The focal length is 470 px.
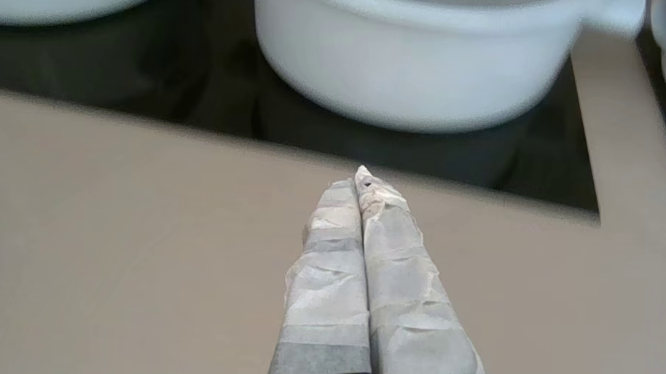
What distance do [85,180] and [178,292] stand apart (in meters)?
0.14

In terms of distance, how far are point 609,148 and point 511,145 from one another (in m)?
0.09

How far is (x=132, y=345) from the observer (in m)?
0.28

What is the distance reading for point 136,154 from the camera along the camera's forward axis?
39.2cm

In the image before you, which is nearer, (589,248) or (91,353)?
(91,353)

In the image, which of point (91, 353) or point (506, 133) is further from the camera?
point (506, 133)

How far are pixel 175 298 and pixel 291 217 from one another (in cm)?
10.2

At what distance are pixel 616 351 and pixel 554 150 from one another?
0.18 m

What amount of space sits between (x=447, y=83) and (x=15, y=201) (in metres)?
0.35

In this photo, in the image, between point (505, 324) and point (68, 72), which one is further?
point (68, 72)

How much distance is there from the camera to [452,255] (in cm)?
34.2

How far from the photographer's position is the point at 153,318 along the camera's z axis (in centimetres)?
29.7

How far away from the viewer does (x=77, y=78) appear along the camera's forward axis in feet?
1.49

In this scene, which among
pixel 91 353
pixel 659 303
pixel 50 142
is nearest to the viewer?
pixel 91 353

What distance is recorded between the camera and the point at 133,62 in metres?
0.47

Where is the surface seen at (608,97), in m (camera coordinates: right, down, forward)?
(0.275, -0.089, 0.480)

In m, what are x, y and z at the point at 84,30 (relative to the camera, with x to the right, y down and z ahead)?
(-0.265, -0.167, 0.504)

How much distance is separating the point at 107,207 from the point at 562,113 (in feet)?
1.35

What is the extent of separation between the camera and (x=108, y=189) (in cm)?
36.6

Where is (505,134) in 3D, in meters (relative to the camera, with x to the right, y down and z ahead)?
(0.155, -0.047, 0.431)

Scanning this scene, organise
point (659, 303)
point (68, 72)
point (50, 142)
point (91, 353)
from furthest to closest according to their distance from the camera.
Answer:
1. point (68, 72)
2. point (50, 142)
3. point (659, 303)
4. point (91, 353)

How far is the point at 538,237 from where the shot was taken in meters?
0.36

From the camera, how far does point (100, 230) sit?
0.34 m
